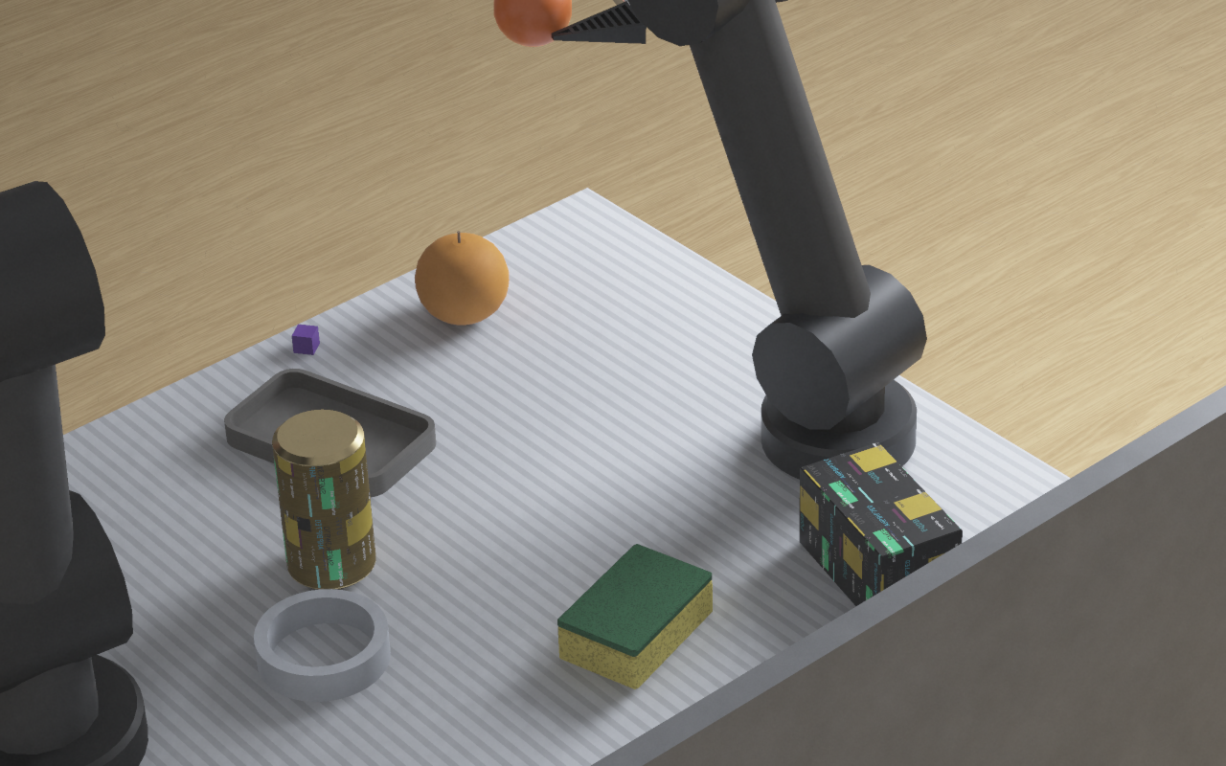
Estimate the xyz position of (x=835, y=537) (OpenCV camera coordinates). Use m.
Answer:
(0.161, 0.112, 2.198)

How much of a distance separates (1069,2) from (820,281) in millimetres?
2274

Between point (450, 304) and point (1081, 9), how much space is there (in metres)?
2.15

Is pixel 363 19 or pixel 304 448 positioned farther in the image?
pixel 363 19

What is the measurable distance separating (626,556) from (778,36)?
392 millimetres

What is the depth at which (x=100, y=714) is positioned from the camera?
2.08m

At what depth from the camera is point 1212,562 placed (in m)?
2.08

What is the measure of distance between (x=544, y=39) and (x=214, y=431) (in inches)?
15.89

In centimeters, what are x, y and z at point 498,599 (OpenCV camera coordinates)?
(-8.3, 15.8, 222.0)

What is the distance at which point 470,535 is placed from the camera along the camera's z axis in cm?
228.2

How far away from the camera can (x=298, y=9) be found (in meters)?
4.48

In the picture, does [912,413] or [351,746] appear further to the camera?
[912,413]

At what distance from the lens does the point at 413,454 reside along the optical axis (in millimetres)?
2347

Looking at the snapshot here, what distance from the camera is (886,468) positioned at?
221.7 centimetres

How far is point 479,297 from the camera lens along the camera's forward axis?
8.106 feet

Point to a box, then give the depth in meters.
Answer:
(870,521), 2.167 meters

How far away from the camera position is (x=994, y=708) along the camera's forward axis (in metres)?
1.97

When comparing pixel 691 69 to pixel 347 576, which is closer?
pixel 347 576

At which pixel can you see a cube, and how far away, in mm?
(306, 339), 2474 mm
